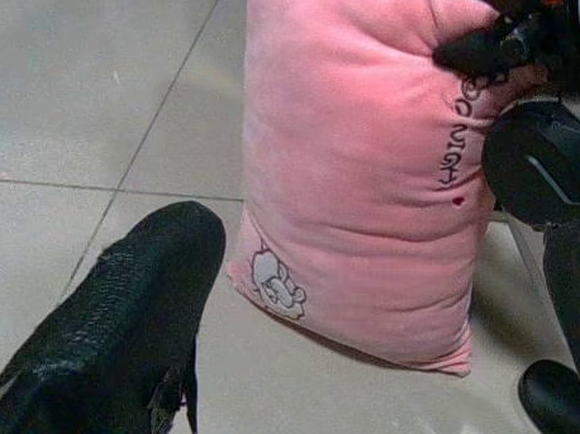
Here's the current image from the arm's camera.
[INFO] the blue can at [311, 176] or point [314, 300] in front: Can't see any blue can
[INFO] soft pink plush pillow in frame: Yes
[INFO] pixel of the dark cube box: Not in frame
